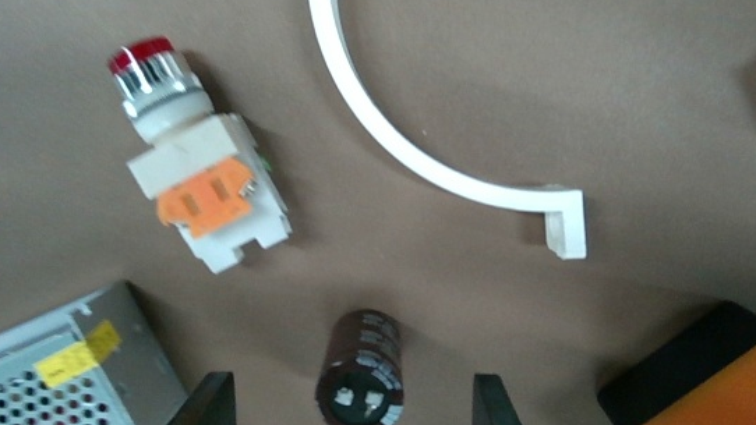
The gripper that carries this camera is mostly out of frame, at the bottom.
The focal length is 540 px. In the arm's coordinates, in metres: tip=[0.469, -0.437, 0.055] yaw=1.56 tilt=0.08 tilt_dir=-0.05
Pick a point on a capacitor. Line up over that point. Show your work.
Capacitor: pixel (361, 372)
Where the gripper would land: (355, 391)
Error right in the picture ≈ 0.003 m
Error up in the picture ≈ 0.007 m
Picture right, in the arm's axes = (cos(yaw), sin(yaw)) = (cos(1.56), sin(1.56)) = (0.011, 1.000)
Picture up, in the arm's axes = (-sin(yaw), cos(yaw)) = (-1.000, 0.011)
Move = error right × picture right + error up × picture up = 0.003 × (0.011, 1.000) + 0.007 × (-1.000, 0.011) = (-0.007, 0.003) m
New position = tip + move = (0.469, -0.437) + (-0.007, 0.003) = (0.462, -0.434) m
Length of the move = √((-0.007)² + 0.003²) = 0.008 m
Lined up before the move (within 0.02 m)? 0.008 < 0.02, so yes
